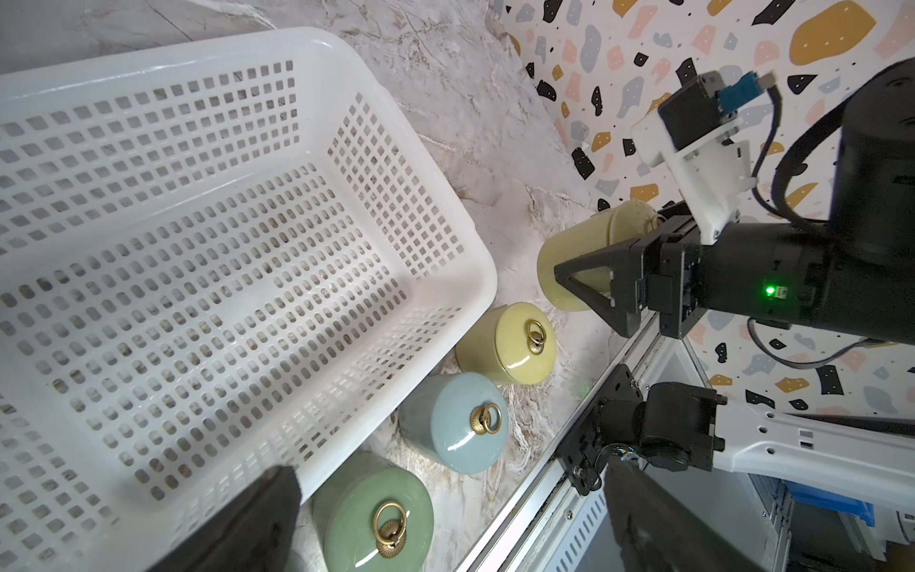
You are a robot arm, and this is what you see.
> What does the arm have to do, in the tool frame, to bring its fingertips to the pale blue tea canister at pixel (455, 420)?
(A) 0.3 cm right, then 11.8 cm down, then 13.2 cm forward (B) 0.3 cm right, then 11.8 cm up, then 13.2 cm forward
(A) 0.3 cm right, then 11.8 cm down, then 13.2 cm forward
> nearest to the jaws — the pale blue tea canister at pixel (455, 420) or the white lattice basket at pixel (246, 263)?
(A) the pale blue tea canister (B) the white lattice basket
(A) the pale blue tea canister
